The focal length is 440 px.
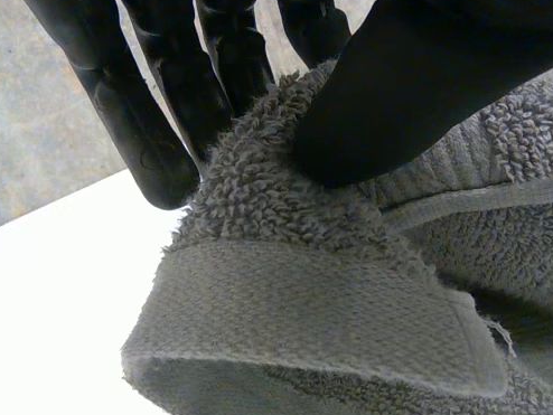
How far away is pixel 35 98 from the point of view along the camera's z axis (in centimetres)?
64.9

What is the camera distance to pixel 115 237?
1.582 ft

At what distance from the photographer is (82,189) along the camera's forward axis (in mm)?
707

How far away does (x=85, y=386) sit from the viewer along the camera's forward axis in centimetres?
27.2

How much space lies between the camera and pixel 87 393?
0.266 meters

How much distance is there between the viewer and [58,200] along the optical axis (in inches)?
27.37

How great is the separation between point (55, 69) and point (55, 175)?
0.523 ft

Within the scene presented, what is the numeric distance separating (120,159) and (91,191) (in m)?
0.073

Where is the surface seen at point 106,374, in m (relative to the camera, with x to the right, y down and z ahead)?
(-0.105, 0.103, 0.275)

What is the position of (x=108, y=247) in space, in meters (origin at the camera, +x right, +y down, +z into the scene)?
(-0.176, 0.042, 0.465)

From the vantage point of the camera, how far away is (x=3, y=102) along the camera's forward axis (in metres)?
0.638

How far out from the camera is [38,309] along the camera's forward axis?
0.396 m

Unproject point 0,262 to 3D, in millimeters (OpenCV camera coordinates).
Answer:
(-338, 67, 546)

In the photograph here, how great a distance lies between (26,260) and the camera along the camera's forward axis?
1.710 feet
